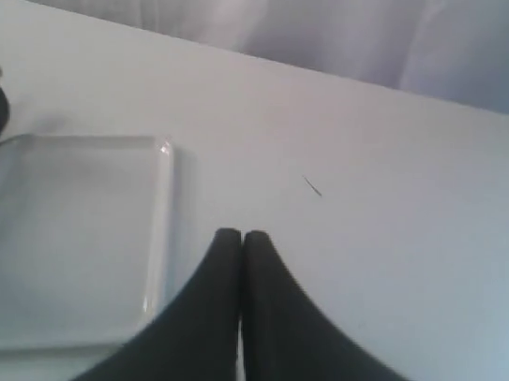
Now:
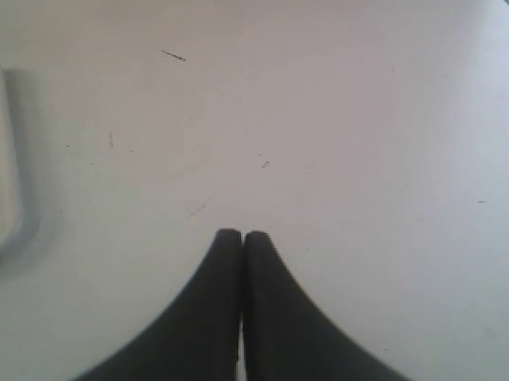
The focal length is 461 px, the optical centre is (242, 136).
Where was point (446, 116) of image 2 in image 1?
out of view
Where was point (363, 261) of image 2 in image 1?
out of view
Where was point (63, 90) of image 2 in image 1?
[216, 187]
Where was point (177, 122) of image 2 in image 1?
[303, 262]
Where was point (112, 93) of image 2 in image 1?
[254, 206]
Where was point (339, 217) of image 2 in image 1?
out of view
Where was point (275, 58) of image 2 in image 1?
[403, 227]
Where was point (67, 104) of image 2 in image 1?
[217, 203]
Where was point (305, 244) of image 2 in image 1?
out of view
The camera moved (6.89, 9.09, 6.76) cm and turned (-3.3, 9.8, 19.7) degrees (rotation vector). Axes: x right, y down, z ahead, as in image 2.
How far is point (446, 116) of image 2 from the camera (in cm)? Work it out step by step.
Match in image 1: out of view, so can't triangulate
Depth by eye: about 34.5 cm
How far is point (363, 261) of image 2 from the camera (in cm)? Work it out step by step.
Match in image 1: out of view, so can't triangulate
Depth by eye: about 26.4 cm
